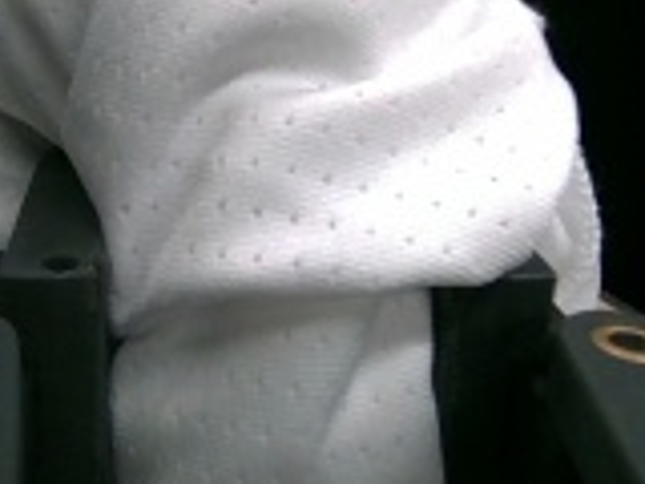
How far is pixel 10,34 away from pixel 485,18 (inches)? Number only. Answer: 2.0
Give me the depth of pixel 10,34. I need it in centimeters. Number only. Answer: 8.9
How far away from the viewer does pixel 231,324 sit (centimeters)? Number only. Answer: 8.1
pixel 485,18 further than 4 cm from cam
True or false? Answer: true
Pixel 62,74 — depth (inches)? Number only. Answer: 3.5
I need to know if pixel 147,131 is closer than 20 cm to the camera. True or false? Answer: true
